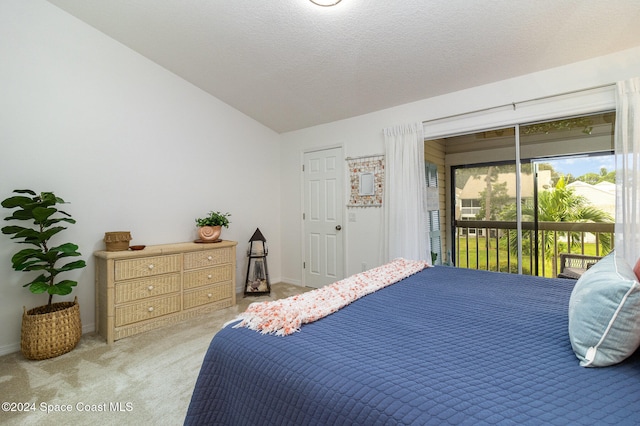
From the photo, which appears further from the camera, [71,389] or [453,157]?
[453,157]

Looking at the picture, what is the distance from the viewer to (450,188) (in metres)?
4.29

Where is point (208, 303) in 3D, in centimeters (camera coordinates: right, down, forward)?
(-125, 101, 339)

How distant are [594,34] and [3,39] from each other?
15.2 feet

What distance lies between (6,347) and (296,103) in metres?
3.64

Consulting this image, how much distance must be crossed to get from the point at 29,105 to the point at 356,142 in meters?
3.28

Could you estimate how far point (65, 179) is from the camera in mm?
2816

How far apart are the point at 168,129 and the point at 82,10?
1230 mm

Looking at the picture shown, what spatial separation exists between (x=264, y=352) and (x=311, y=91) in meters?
3.11

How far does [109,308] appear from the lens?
2.63 meters

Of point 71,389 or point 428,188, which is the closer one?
point 71,389

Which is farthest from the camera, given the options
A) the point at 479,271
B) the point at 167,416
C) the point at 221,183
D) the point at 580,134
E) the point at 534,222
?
the point at 221,183

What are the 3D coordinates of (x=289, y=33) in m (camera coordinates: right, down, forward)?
(-0.27, -1.56, 2.64)

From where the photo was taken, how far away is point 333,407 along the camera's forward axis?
0.82 meters

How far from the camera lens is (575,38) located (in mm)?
2287

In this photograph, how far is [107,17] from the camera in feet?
9.20

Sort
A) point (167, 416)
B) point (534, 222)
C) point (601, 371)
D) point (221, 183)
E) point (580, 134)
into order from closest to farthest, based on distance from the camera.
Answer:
point (601, 371) → point (167, 416) → point (580, 134) → point (534, 222) → point (221, 183)

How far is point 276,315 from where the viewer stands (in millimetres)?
1248

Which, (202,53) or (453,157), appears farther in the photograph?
(453,157)

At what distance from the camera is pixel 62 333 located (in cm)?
242

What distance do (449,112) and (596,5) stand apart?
1.34m

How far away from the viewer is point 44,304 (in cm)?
271

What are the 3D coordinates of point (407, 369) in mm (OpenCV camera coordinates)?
(255, 457, 885)
